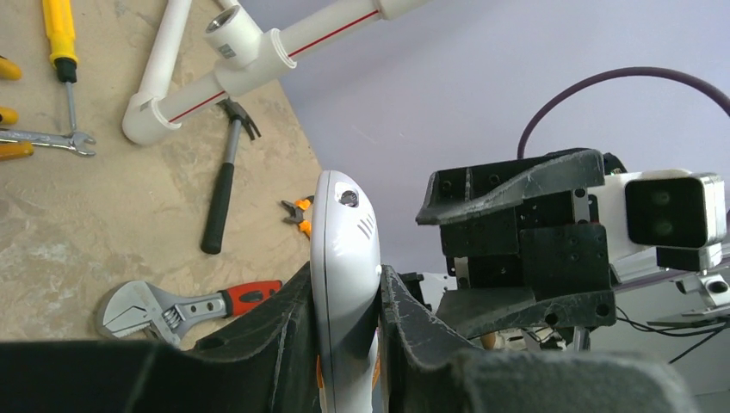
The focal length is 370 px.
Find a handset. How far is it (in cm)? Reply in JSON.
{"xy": [347, 249], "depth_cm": 9.8}
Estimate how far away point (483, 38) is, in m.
0.680
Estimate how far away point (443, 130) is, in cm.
74.9
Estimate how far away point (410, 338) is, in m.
0.077
